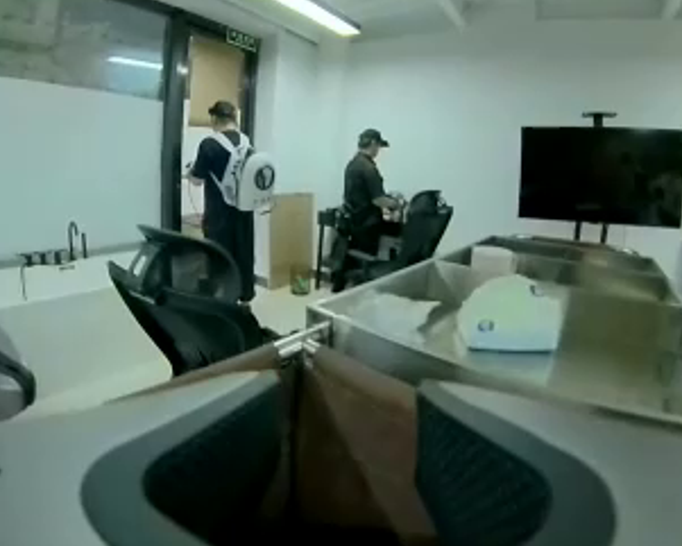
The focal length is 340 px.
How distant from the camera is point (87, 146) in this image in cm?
221.9

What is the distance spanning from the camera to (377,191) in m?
2.491

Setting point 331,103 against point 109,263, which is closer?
point 109,263

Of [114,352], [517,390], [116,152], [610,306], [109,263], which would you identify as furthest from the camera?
[116,152]

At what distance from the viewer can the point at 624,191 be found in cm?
192.7

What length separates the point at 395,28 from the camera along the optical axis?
9.489ft

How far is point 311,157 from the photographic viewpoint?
11.972ft

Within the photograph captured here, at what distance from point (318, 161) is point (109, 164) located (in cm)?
215.2

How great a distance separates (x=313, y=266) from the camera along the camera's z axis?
3.927m

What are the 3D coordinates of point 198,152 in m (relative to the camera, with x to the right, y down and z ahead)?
(-1.039, -0.834, 2.251)

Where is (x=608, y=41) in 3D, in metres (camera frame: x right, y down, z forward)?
(2.250, -1.816, 1.954)

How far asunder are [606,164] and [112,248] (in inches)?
153.11

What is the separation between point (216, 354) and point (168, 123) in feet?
8.471

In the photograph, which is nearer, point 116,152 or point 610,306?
point 610,306

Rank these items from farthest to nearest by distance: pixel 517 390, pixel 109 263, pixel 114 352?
pixel 114 352 > pixel 109 263 > pixel 517 390

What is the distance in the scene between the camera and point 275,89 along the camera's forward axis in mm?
3065

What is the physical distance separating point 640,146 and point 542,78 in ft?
3.442

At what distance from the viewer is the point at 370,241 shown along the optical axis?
2595mm

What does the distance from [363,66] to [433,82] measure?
0.827 metres

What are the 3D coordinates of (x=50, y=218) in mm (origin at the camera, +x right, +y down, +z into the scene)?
(-2210, -317, 2147)

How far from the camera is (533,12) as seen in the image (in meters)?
2.195

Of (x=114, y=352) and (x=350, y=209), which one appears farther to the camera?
(x=350, y=209)

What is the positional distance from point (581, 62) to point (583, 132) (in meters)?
0.815
